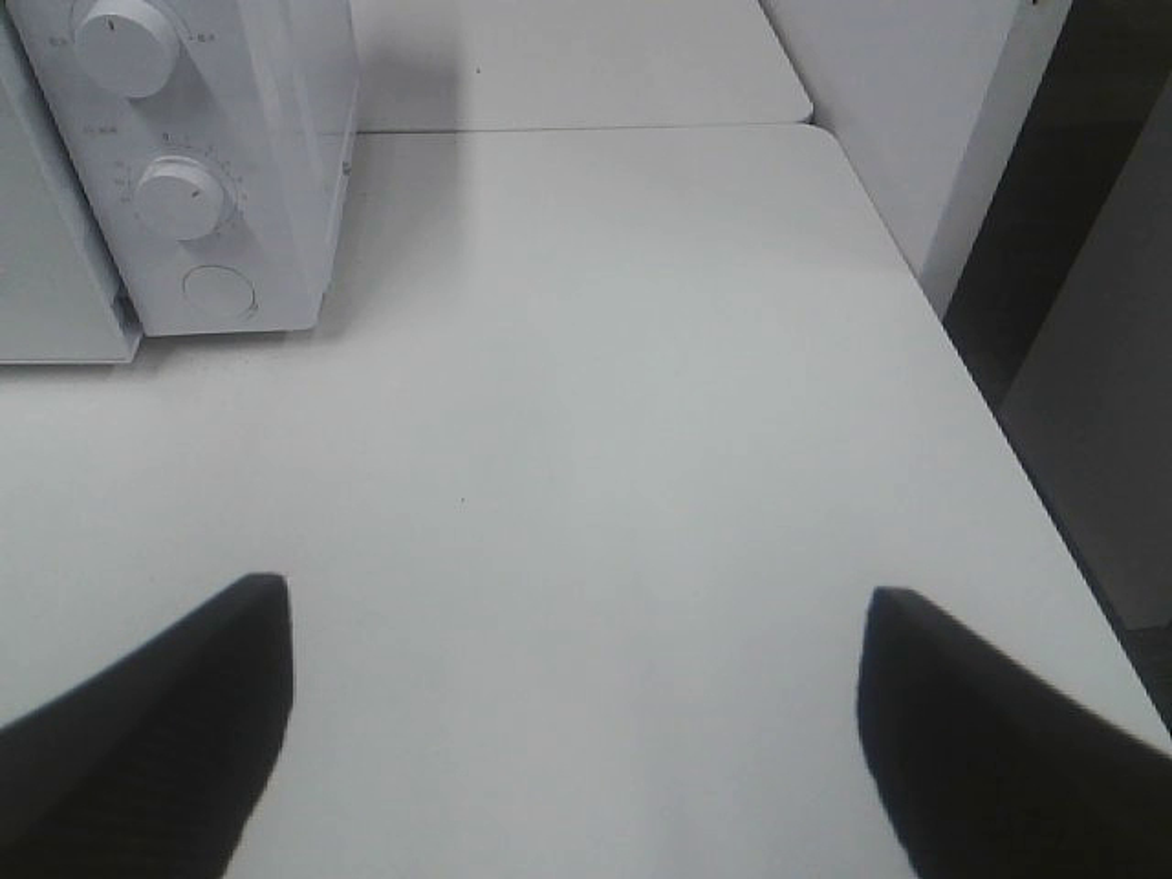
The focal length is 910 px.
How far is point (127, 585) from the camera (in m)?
0.409
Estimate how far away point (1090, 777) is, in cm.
7.6
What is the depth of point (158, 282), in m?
0.478
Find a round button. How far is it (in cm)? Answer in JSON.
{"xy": [217, 292], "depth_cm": 48.5}
